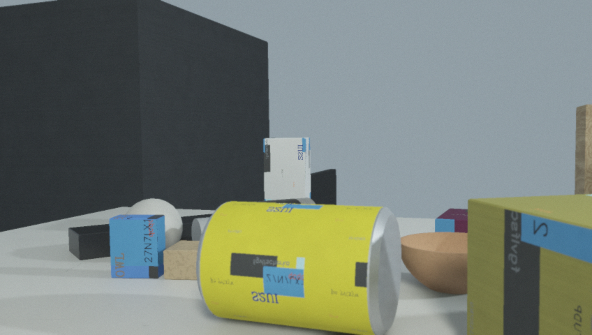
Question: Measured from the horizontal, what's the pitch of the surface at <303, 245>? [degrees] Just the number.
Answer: 58

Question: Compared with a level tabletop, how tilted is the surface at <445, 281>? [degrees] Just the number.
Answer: 51

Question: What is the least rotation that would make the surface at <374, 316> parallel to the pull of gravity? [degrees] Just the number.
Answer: 21

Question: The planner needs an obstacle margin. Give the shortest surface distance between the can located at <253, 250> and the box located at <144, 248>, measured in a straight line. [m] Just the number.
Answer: 0.098

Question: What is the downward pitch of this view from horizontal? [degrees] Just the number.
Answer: 4

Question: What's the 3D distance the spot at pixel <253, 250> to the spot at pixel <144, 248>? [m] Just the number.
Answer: 0.172

